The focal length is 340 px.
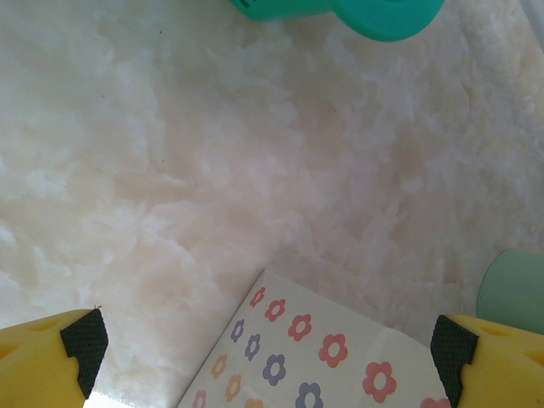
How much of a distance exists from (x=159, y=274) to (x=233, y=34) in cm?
15.0

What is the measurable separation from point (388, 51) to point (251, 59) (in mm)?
117

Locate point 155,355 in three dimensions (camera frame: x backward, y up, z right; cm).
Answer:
(-20.0, -9.0, -6.7)

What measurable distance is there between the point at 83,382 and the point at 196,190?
0.128m

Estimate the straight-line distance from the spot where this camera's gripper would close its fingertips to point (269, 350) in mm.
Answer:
91

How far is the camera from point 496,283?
0.330m

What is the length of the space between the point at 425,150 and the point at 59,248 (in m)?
0.276

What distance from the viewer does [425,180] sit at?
287 mm

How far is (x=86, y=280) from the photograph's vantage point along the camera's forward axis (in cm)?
17.9

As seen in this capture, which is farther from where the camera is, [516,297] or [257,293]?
[516,297]

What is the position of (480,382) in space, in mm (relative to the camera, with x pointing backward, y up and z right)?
(-75, -40, 49)

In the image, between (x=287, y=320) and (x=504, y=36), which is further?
(x=504, y=36)

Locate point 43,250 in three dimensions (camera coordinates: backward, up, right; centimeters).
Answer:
(-16.9, -2.2, -11.4)

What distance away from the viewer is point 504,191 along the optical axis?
1.120 feet

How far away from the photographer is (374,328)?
141mm

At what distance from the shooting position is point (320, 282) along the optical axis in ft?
0.818

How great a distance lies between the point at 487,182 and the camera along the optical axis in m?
0.326

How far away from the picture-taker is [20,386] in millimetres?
65

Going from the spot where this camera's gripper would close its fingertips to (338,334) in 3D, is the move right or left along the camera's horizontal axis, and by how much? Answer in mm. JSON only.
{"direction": "right", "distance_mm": 32}

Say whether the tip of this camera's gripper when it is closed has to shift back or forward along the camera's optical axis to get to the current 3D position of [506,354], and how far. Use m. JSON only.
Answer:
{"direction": "back", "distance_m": 0.025}

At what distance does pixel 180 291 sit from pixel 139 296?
24 millimetres

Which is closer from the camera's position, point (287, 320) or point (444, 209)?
point (287, 320)

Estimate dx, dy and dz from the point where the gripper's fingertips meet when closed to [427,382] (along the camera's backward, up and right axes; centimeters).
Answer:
(-2.3, -2.8, 5.6)

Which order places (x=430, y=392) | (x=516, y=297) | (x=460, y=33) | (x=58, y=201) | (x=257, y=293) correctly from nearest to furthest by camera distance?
(x=430, y=392) < (x=58, y=201) < (x=257, y=293) < (x=460, y=33) < (x=516, y=297)

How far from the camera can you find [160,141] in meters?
0.189

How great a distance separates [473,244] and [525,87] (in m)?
0.170

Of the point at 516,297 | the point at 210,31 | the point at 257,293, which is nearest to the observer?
the point at 210,31
